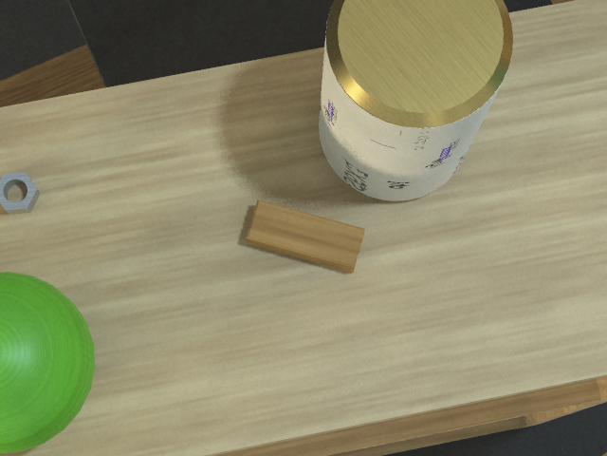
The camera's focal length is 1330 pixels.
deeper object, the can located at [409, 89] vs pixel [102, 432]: Pixel [102, 432]
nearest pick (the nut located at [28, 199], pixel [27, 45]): The nut located at [28, 199]
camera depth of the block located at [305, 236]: 22.0 inches
